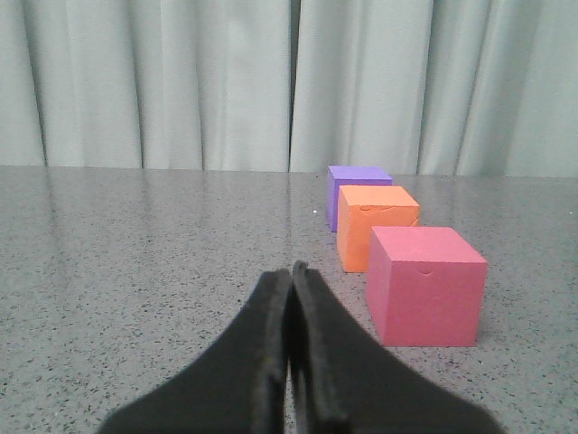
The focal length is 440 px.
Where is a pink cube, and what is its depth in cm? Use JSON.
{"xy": [426, 275], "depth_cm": 27.2}
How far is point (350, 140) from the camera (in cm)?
73.5
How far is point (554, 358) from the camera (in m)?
0.28
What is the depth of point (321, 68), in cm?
68.7
